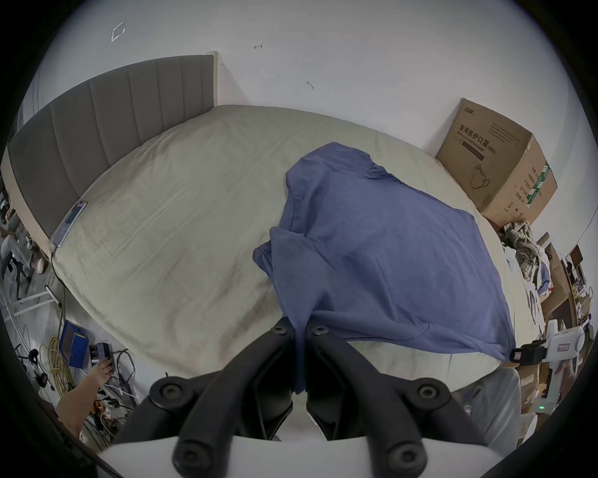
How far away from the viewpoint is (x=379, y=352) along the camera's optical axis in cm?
18.2

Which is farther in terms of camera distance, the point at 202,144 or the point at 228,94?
the point at 228,94

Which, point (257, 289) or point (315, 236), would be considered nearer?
point (257, 289)

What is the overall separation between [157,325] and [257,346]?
18.6 cm

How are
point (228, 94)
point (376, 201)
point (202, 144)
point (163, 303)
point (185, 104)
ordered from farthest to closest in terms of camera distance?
point (228, 94) > point (185, 104) > point (202, 144) > point (376, 201) > point (163, 303)

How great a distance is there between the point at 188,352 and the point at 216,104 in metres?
1.321

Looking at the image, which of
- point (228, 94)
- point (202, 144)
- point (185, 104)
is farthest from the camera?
point (228, 94)

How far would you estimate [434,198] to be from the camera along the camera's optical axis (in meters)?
0.455

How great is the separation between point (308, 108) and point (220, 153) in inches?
30.50

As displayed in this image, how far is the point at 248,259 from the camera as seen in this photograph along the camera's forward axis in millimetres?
242

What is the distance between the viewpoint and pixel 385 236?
0.290m

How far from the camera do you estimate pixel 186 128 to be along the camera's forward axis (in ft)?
1.836

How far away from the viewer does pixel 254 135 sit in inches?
20.46

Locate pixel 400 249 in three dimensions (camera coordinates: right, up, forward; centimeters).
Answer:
(17.4, -1.8, 27.7)

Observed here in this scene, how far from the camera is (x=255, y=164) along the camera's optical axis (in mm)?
399

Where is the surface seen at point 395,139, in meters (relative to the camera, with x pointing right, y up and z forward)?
(0.574, 0.597, 0.866)

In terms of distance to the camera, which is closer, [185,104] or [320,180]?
[320,180]

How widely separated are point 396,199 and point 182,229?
448mm

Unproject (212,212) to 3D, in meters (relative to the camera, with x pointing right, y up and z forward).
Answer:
(-0.149, 0.046, 0.285)

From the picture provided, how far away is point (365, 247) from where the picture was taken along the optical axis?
262 mm

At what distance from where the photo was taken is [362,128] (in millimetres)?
827

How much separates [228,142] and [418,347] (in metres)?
0.650

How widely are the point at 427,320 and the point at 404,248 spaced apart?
0.425 ft
